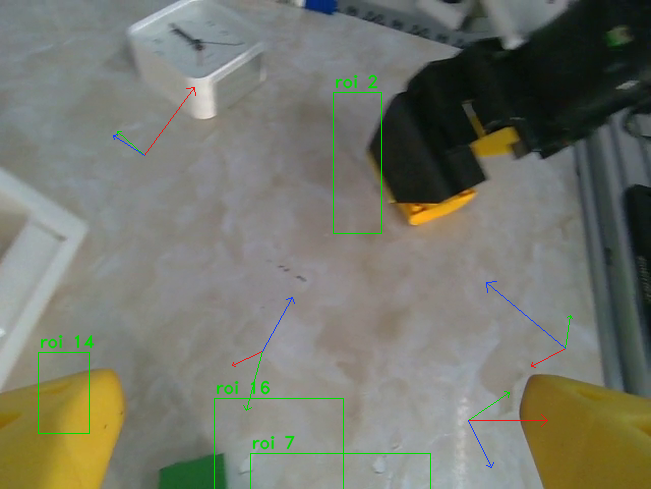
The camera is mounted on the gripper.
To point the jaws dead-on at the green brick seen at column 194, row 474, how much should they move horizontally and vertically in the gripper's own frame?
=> Left: 6.1 centimeters and down: 11.0 centimeters.
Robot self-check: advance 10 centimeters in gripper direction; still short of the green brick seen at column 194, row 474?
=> Nope.
